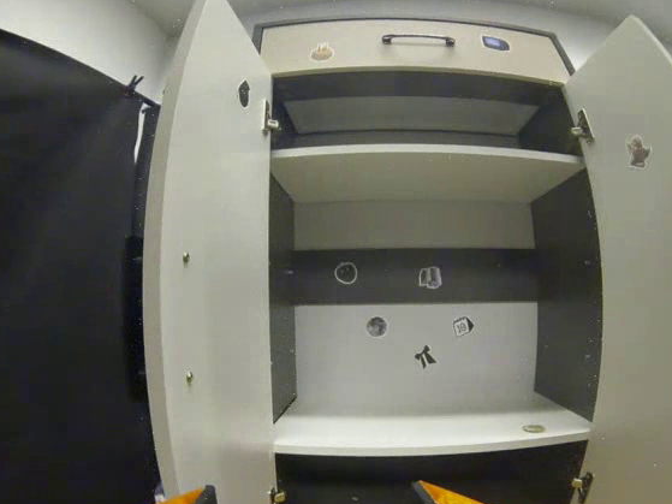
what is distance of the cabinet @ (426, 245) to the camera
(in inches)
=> Around 27.8 in.
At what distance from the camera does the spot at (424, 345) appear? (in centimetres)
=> Around 68.3 cm.
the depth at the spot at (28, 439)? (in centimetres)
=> Around 54.0 cm.
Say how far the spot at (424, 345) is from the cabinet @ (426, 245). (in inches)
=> Around 8.3 in.
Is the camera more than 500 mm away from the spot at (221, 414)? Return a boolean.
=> False
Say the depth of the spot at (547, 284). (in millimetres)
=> Around 623 mm.
